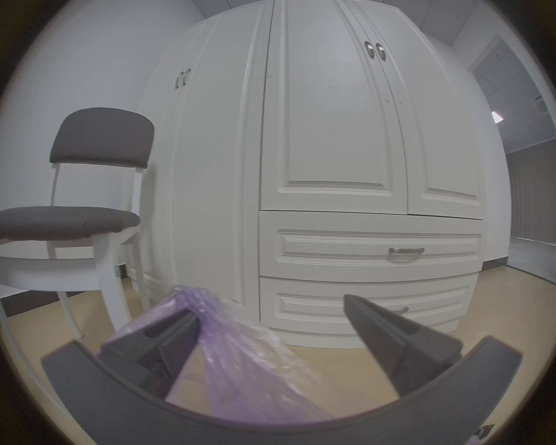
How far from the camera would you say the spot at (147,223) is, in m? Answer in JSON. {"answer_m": 0.505}
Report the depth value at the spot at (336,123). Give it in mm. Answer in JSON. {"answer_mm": 344}
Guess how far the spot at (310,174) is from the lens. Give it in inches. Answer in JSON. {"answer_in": 14.5}
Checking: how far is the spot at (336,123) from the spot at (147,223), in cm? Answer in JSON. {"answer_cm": 77.3}
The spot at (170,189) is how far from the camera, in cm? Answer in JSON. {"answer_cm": 46.6}
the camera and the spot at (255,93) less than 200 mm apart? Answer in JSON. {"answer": false}
